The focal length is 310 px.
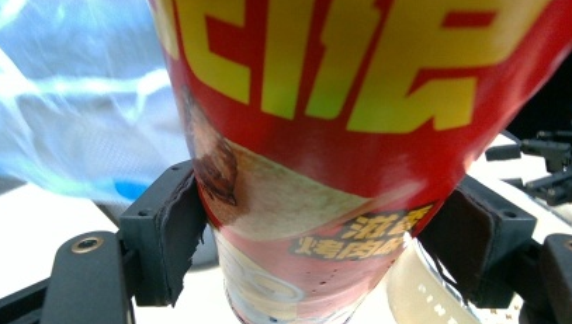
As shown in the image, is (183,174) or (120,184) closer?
(183,174)

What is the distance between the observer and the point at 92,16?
29.2cm

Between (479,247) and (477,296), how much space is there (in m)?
0.013

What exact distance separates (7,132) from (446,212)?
0.699ft

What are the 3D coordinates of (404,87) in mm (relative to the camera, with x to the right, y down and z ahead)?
(15, -9, 38)

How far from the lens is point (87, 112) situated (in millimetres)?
154

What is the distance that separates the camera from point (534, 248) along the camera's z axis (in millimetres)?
71

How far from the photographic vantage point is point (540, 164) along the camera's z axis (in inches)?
19.92

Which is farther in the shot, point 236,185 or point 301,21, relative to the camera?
point 236,185

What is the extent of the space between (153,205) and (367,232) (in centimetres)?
4.9

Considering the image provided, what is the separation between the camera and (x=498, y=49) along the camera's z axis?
36 millimetres

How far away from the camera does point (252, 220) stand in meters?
0.062

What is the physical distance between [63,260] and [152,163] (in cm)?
13.2

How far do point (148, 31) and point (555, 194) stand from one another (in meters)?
0.482

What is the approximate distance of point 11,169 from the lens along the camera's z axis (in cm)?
18.1

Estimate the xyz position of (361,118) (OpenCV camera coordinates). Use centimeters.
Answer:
(1.0, -0.6, 4.1)

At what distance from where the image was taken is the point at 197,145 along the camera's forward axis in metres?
0.057

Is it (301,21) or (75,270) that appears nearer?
(301,21)

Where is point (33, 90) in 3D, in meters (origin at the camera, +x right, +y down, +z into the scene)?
(-0.127, -0.036, 0.151)

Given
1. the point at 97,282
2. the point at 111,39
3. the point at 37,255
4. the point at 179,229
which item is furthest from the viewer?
the point at 37,255

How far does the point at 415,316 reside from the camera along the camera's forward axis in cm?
29.2

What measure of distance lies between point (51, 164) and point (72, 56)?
164 mm

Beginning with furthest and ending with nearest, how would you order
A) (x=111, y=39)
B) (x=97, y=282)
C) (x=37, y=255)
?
(x=37, y=255) → (x=111, y=39) → (x=97, y=282)
